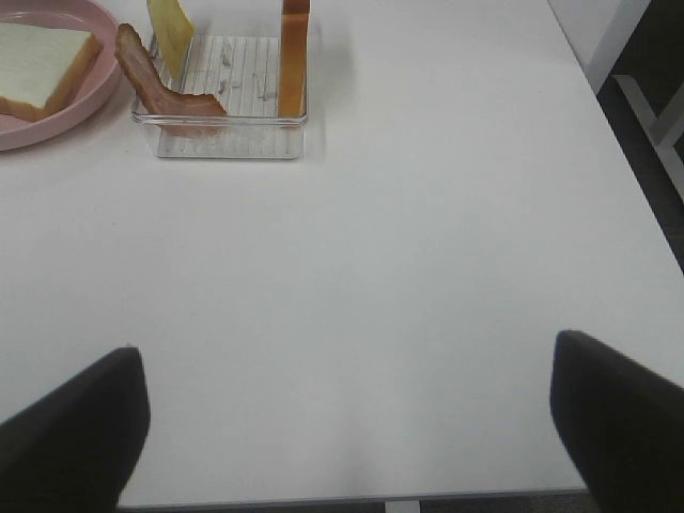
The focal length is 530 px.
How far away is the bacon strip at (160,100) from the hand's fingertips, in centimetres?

Something like 37.0 cm.

